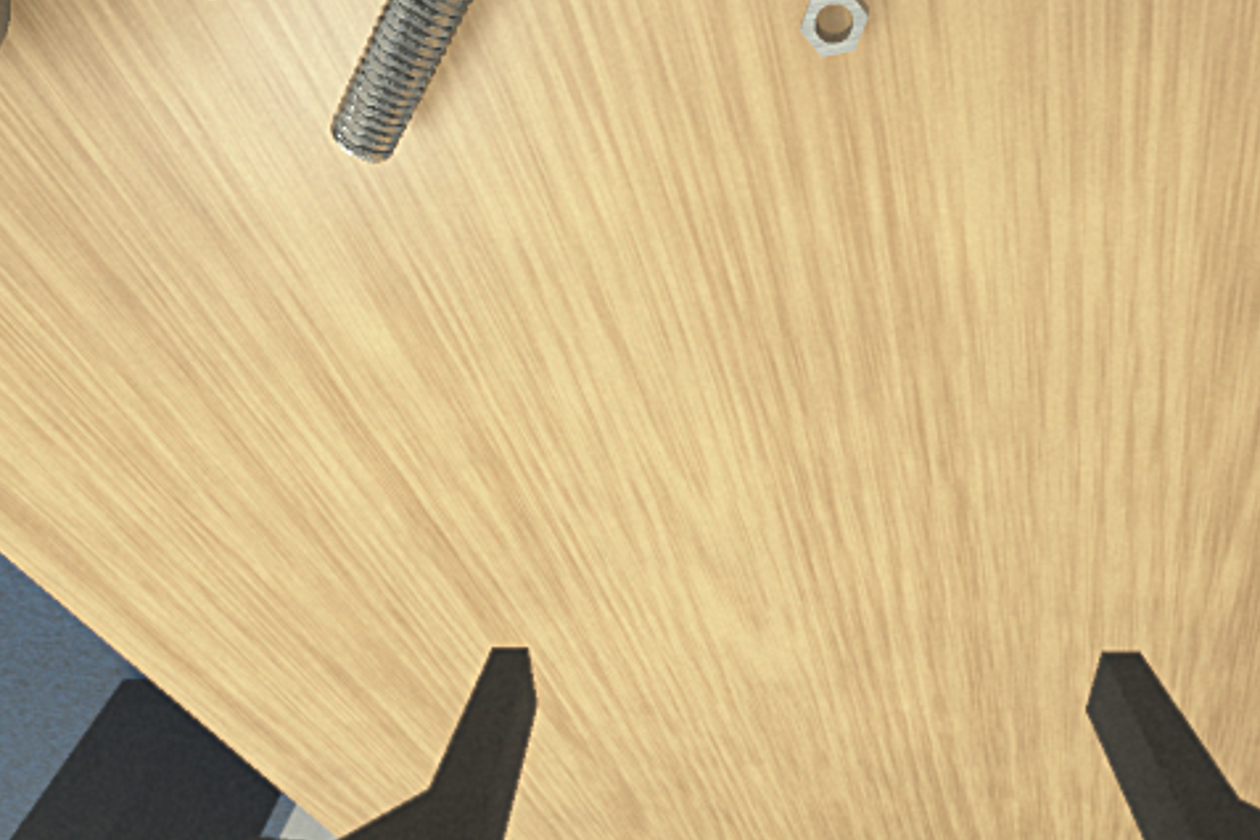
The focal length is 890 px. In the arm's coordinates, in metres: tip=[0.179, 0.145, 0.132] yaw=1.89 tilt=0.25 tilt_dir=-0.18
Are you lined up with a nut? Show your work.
Nut: pixel (838, 40)
Going straight down, the gripper lands at: (842, 175)
Offset right in the image ≈ -0.003 m
Offset up in the image ≈ 0.035 m
Image right, in the arm's axes = (cos(yaw), sin(yaw)) = (cos(1.89), sin(1.89)) = (-0.314, 0.949)
Image up, in the arm's axes = (-sin(yaw), cos(yaw)) = (-0.949, -0.314)
Move = offset right × image right + offset up × image up = -0.003 × (-0.314, 0.949) + 0.035 × (-0.949, -0.314) = (-0.032, -0.014) m
New position = tip + move = (0.179, 0.145) + (-0.032, -0.014) = (0.147, 0.131) m
Length of the move = √((-0.032)² + (-0.014)²) = 0.035 m
Lined up (within 0.02 m)? 0.035 ≥ 0.02, so no
